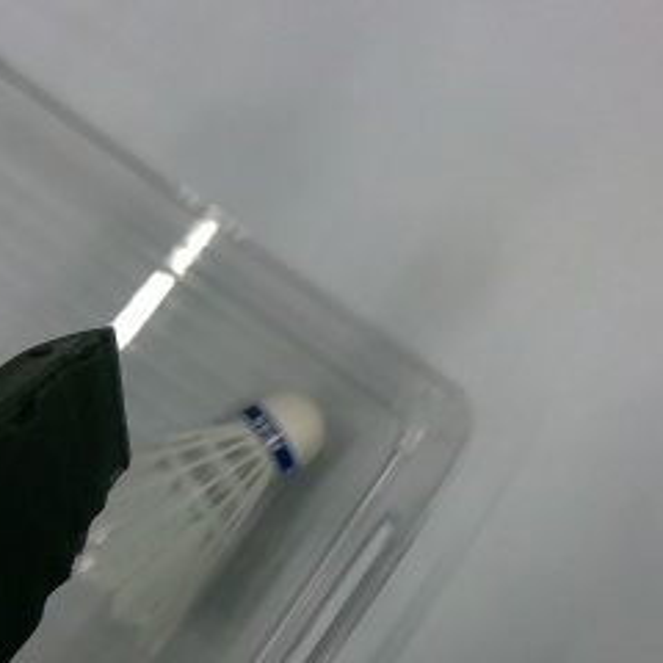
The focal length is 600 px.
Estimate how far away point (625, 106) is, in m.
0.24
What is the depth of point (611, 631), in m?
0.21
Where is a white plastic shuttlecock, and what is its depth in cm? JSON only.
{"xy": [172, 523], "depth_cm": 18.2}
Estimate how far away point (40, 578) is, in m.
0.07
